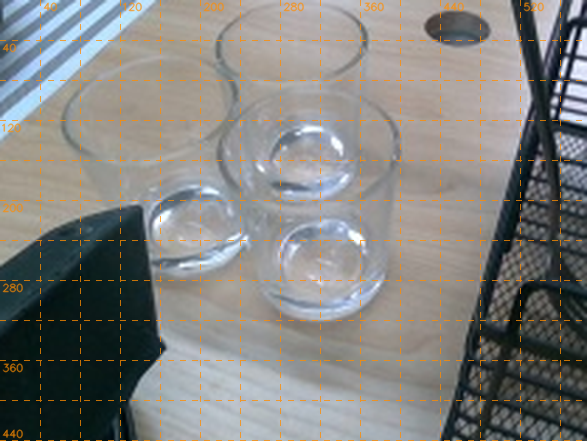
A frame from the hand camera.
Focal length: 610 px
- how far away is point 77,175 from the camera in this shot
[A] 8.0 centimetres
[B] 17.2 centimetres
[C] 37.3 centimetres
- C
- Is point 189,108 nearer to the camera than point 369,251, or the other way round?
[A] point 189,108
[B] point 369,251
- B
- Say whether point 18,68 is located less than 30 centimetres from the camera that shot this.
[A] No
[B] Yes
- A
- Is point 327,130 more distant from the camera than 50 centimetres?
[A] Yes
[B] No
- B
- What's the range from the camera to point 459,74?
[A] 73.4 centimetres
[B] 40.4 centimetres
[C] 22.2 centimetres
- B
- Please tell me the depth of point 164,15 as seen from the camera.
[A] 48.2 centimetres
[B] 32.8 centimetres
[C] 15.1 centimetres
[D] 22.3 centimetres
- A
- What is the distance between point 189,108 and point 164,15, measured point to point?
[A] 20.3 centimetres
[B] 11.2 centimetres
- A
